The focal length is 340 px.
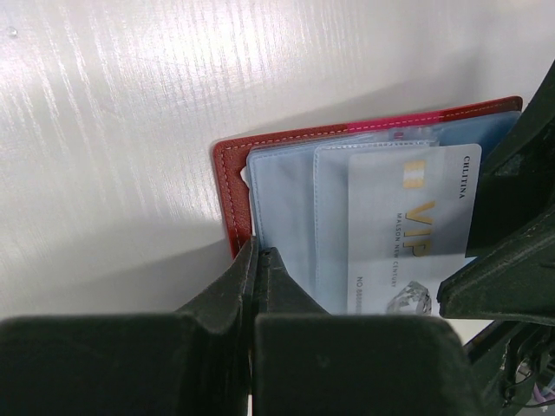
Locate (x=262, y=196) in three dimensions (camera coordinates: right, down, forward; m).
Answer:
(-0.007, -0.007, 0.140)

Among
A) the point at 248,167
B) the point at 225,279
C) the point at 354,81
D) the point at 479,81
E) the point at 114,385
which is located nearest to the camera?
the point at 114,385

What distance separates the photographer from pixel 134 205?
12.4 centimetres

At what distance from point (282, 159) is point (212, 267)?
5.5 centimetres

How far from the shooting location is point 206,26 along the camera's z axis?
0.124 m

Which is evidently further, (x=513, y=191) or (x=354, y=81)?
(x=354, y=81)

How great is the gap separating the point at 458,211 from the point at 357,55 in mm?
86

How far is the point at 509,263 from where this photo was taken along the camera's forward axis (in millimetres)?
111

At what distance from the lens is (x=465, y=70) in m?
0.205

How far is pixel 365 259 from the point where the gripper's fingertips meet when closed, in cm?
4.5

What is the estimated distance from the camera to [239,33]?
5.13 inches

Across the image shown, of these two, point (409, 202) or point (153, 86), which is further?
point (409, 202)

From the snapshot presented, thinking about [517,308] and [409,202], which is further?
[409,202]

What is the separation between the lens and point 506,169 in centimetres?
13.9

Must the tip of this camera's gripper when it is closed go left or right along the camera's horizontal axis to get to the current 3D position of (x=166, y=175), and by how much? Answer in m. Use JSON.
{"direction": "left", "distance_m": 0.036}

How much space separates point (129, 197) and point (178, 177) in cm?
1.9

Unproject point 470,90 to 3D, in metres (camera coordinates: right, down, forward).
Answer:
(0.120, -0.077, 0.211)

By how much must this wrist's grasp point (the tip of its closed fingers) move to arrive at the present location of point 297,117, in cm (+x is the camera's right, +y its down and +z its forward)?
(1.4, -6.1, 0.2)

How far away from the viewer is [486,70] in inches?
8.49

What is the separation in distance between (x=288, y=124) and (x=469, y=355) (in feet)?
0.931

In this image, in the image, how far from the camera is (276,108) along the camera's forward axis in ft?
0.476

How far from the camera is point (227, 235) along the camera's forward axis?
5.74 inches

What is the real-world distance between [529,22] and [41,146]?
295 mm

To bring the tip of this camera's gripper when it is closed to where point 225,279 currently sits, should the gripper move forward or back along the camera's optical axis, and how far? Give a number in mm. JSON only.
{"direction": "back", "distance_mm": 47}

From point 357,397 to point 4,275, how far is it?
4.89 inches

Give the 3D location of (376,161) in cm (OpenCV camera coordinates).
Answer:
(3.9, -2.0, 13.6)

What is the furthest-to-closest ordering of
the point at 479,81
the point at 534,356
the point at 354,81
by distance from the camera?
1. the point at 534,356
2. the point at 479,81
3. the point at 354,81
